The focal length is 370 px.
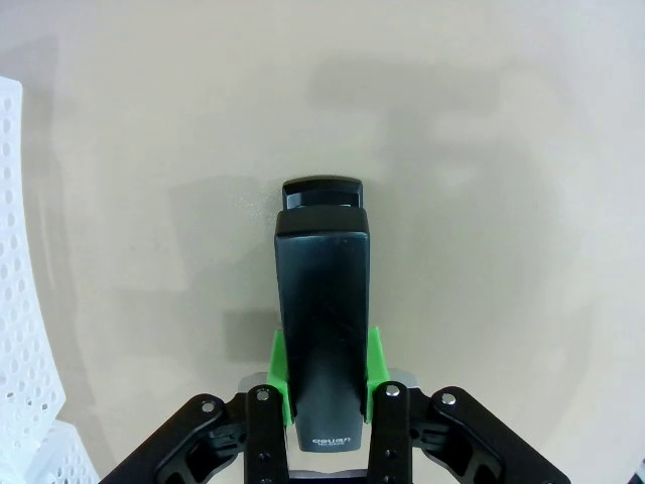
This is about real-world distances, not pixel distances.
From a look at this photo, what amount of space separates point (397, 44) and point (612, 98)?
0.407 feet

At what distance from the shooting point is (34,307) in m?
0.159

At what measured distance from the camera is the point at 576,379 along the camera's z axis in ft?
0.611

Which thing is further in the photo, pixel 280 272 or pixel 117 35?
pixel 117 35

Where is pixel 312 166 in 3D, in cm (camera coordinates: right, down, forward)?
(-0.4, -3.4, 14.9)

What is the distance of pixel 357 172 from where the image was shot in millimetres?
150

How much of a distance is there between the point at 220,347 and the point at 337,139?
112 millimetres

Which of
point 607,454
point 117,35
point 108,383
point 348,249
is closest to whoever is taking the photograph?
point 348,249

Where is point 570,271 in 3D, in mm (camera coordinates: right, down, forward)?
(133, 12, 165)

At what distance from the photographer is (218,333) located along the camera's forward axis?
169 mm

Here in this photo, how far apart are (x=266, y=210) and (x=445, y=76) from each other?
97 mm

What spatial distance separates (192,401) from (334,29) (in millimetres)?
148

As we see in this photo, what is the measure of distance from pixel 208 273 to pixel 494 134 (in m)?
0.144

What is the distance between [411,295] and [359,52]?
0.362ft

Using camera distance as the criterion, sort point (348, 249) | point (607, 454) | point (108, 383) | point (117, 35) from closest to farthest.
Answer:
point (348, 249), point (117, 35), point (108, 383), point (607, 454)

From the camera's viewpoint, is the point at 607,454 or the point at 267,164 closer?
the point at 267,164

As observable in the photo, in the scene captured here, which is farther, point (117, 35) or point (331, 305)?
point (117, 35)

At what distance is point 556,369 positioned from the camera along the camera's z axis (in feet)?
0.599

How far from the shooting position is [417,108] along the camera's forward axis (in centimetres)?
14.3

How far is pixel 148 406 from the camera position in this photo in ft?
0.599

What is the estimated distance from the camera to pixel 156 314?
16.7 centimetres

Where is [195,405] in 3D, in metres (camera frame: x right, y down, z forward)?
(-0.038, 0.046, 0.097)

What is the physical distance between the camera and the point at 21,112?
0.136 meters
